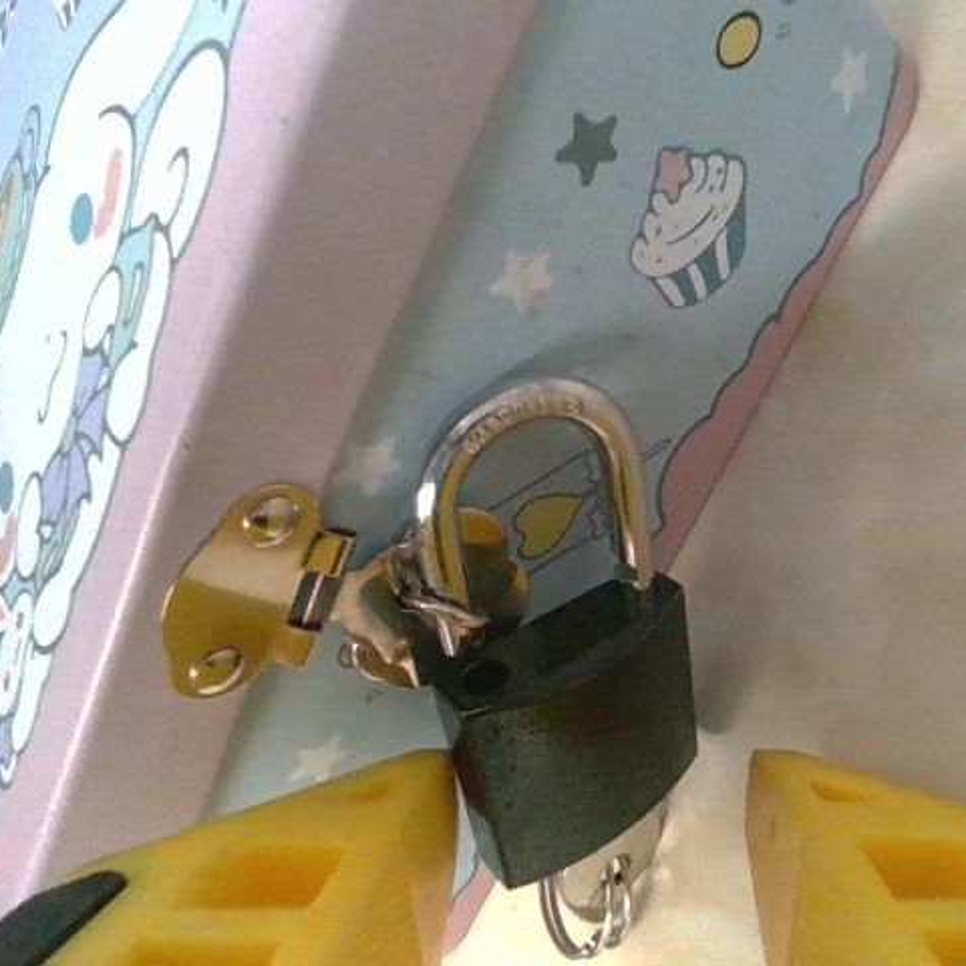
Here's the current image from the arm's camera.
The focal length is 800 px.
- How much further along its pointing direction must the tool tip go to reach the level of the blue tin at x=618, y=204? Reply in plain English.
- 0.6 in more.
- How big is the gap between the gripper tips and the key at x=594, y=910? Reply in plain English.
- 1.1 in away.
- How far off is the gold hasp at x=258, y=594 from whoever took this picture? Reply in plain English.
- I'd say 3.0 in.
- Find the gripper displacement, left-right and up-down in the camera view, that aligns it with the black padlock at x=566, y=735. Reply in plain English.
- 0.2 in left and 0.5 in up should do it.
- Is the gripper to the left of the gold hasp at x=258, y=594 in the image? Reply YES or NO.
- NO.
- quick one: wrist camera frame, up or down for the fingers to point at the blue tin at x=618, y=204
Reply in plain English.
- Up from the camera's view.
